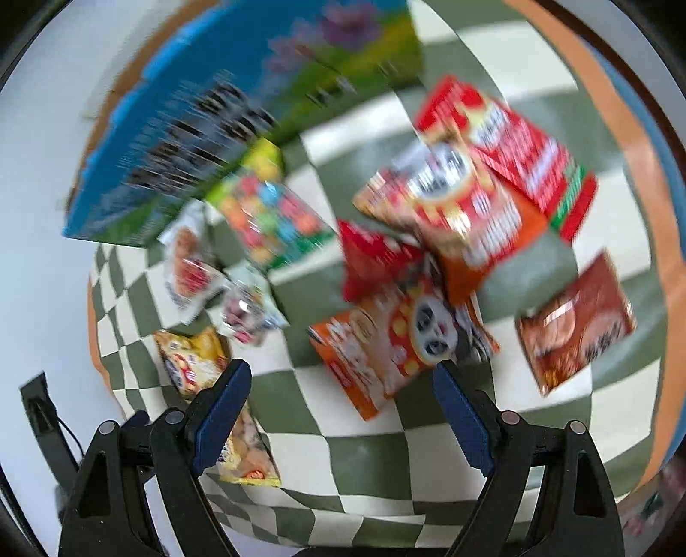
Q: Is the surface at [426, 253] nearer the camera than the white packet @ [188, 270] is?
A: Yes
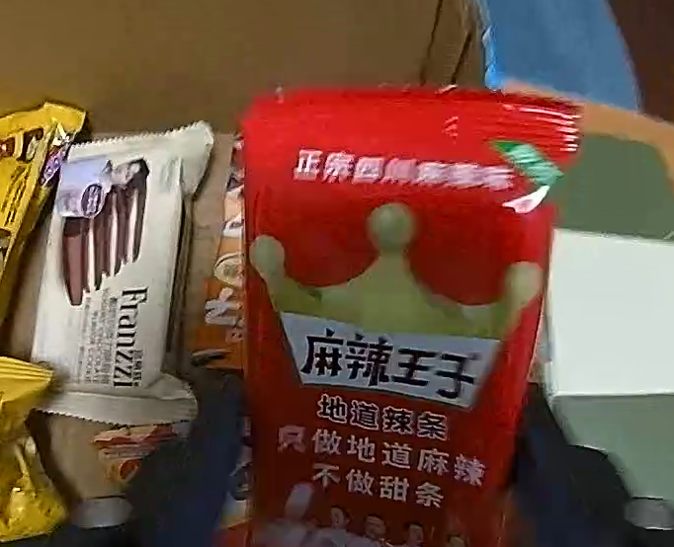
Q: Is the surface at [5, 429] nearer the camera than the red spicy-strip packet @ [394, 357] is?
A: No
